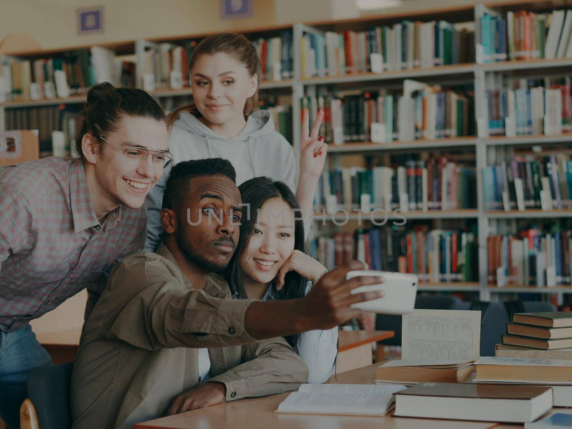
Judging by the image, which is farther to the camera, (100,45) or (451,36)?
(100,45)

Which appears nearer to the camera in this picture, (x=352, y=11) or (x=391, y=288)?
(x=391, y=288)

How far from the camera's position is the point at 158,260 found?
161cm

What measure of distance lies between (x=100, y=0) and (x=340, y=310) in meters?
7.46

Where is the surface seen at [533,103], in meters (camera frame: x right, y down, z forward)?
(1.46, -0.65, 4.31)

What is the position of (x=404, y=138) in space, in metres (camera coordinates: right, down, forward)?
(0.75, -0.48, 4.65)

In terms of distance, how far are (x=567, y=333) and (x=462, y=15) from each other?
3.19 m

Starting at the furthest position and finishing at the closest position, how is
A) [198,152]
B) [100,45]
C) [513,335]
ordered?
1. [100,45]
2. [198,152]
3. [513,335]

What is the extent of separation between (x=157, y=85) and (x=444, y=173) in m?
2.09

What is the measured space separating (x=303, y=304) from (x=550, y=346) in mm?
788

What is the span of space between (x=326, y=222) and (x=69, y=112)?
85.4 inches

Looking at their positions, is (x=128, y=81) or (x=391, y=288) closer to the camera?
(x=391, y=288)

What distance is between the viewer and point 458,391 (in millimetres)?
1403

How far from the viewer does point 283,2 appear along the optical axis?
498 cm

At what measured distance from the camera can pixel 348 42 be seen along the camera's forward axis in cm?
470

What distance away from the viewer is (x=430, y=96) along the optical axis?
455 centimetres

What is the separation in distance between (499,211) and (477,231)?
21cm

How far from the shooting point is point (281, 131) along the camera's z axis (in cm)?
487

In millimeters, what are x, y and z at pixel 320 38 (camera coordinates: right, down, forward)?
(221, -1138, 4759)

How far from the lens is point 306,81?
15.6 ft

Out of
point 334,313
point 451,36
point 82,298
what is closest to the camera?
point 334,313

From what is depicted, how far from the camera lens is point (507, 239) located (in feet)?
14.3

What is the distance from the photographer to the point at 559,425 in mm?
1240
